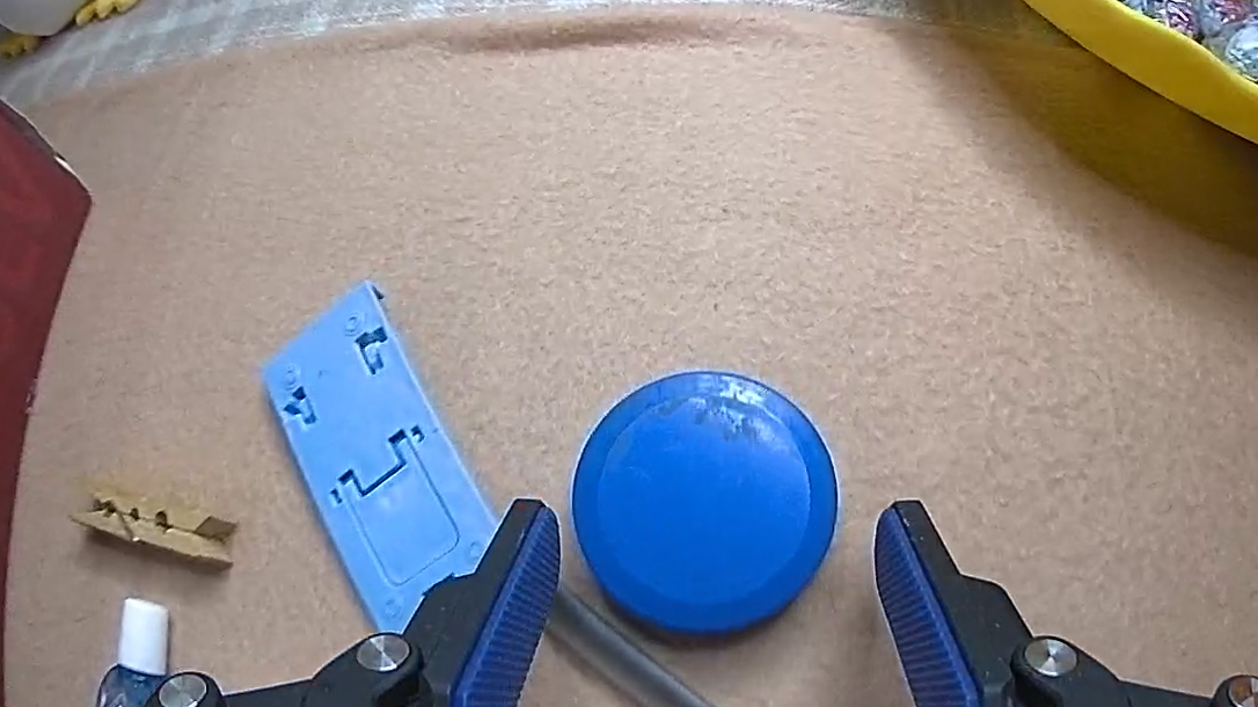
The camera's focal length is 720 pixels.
> Suppose a fan blew on the small blue bottle at 141,669 from the side that faces away from the centre of the picture. Which way would it get pushed, right or left?
right
> Would a block dropped immediately to the image-right of the blue lid crowd the space between the blue lid and the small blue bottle at 141,669?
no
